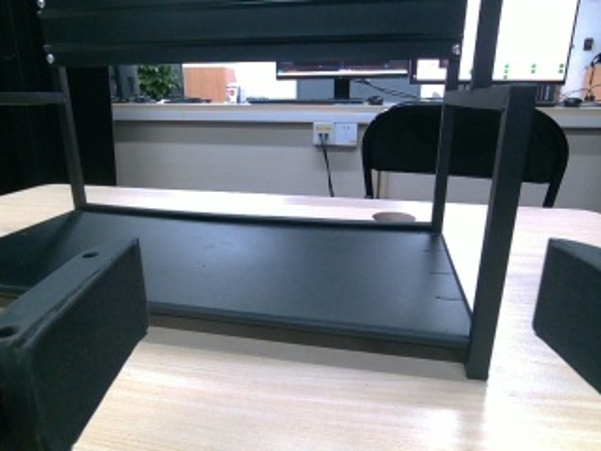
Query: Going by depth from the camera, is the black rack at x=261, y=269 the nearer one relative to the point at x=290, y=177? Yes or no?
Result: Yes
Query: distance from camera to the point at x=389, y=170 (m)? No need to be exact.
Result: The depth is 1.01m.
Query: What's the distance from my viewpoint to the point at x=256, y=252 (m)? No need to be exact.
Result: It's roughly 0.35m from the lens.
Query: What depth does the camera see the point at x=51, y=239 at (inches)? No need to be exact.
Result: 15in from the camera.
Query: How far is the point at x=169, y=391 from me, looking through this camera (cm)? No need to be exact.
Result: Around 20cm.
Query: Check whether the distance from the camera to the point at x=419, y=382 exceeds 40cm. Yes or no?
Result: No
